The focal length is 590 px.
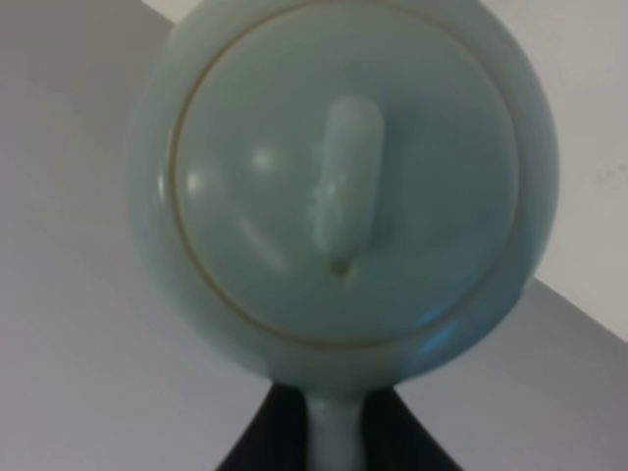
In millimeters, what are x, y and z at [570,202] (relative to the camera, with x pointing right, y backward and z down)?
(115, -274, -17)

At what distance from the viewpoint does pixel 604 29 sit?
0.180m

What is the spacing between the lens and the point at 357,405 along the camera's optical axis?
102mm

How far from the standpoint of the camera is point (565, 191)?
0.267 metres

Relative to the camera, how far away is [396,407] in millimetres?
104

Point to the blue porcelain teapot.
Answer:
(343,186)

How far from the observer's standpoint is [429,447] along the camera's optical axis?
3.61 inches

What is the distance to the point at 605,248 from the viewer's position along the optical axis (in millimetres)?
298

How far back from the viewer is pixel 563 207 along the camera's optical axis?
0.280 meters

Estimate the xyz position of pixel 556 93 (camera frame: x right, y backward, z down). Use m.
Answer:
(0.084, -0.213, -0.052)

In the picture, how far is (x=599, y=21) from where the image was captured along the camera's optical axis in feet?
0.582
